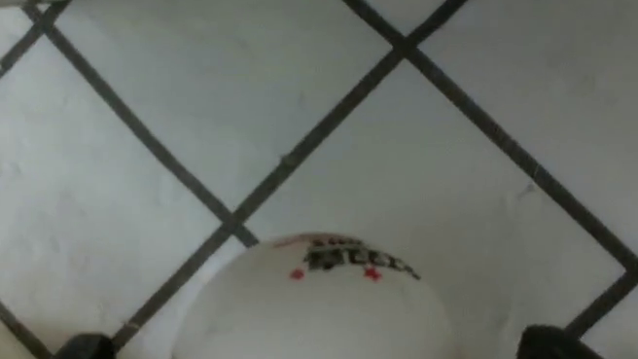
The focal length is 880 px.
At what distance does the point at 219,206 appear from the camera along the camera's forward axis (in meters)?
0.145

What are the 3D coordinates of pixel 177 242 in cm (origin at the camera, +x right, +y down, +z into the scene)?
(-2.4, 1.1, 14.6)

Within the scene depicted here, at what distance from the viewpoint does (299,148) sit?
143 mm

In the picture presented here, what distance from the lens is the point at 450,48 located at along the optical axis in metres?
0.139

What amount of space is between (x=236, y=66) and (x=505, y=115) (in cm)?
4.4

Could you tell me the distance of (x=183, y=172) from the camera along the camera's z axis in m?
0.146

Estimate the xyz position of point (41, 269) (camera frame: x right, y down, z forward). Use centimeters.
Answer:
(-4.7, 1.5, 14.9)

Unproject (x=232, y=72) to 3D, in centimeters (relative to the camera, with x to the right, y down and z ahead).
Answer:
(-1.4, -1.8, 14.5)

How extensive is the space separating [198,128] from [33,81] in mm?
31

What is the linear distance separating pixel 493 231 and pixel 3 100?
0.280 feet

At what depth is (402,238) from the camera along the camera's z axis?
140mm

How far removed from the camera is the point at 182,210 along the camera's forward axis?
14.6cm

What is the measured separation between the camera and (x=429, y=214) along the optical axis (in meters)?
0.140

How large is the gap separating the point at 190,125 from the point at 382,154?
32mm

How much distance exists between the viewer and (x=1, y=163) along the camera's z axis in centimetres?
15.1

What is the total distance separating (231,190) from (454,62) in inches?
1.62

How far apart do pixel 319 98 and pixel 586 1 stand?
4.4 centimetres

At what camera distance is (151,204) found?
14.7 centimetres
